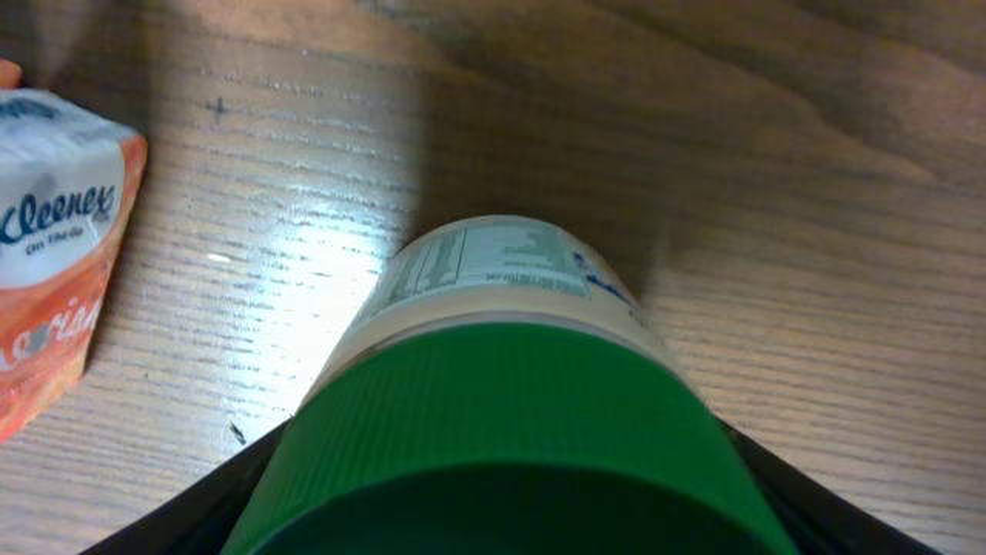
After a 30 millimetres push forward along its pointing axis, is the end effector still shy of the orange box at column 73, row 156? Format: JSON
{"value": false}
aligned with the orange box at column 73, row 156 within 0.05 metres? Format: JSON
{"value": false}
